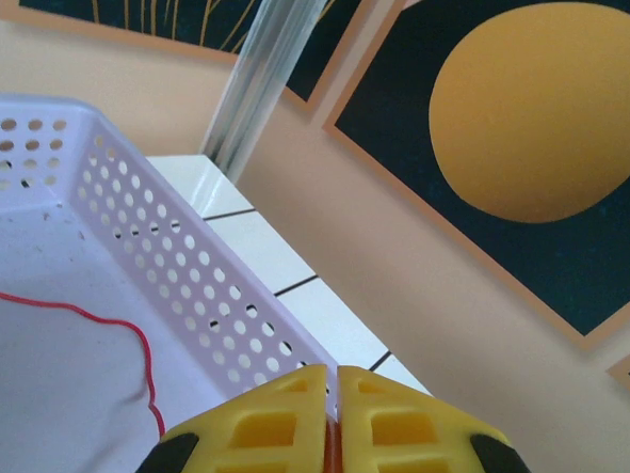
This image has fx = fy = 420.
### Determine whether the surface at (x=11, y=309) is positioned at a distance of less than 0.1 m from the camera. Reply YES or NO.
NO

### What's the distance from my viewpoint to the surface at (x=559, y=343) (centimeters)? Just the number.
36.4

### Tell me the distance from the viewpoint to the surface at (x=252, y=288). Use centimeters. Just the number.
24.0

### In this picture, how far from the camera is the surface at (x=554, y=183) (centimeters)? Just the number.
34.5

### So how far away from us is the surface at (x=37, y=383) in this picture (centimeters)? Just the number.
21.9

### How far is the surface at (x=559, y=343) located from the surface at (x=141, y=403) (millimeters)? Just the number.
336

